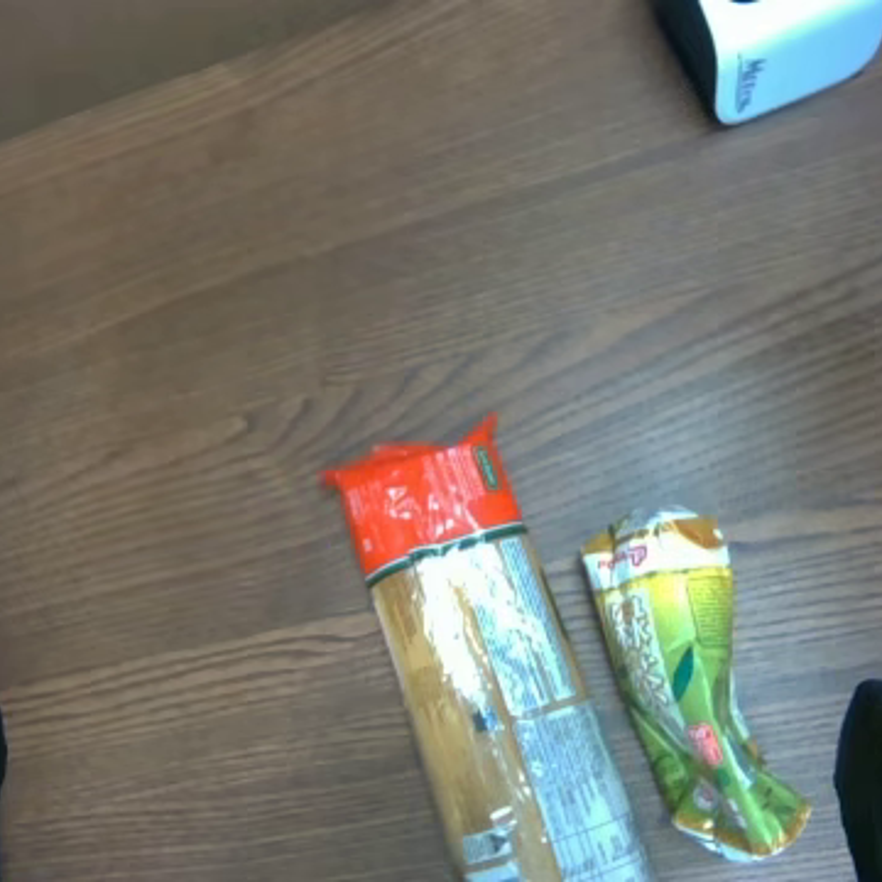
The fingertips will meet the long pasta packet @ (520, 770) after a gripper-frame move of forty-eight millimetres to the right, one hundred ninety-nine millimetres down and one hundred seventy millimetres forward.
